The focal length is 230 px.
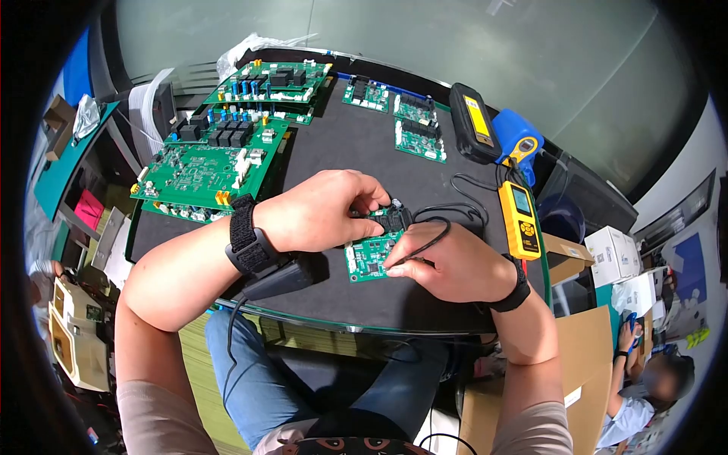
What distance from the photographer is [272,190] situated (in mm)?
265

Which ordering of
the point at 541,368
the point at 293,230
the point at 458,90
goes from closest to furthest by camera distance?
the point at 293,230, the point at 541,368, the point at 458,90

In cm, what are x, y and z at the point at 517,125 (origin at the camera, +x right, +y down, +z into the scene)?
(27.5, -21.2, 37.5)

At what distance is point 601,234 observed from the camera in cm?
54.5

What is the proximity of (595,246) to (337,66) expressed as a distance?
43.27 inches

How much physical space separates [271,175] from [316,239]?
0.492 ft

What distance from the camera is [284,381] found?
47.2 cm

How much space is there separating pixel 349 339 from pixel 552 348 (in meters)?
0.94

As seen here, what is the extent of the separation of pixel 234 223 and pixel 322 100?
316mm

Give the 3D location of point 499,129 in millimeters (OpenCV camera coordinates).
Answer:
(253, -214, 415)

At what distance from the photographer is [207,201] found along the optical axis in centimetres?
20.2

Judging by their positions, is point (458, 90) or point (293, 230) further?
point (458, 90)

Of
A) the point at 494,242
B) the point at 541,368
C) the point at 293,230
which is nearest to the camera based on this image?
the point at 293,230

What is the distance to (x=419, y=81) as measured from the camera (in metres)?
0.80

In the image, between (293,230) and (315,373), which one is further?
(315,373)

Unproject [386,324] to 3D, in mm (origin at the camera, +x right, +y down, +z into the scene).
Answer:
(7, 105, 247)

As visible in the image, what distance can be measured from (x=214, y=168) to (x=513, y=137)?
1.660ft

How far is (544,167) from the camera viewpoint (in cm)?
87.5

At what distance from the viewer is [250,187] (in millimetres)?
224

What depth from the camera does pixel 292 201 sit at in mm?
176

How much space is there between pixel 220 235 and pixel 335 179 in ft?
0.35

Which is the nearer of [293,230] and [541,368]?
[293,230]

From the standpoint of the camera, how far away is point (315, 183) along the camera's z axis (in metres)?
0.19
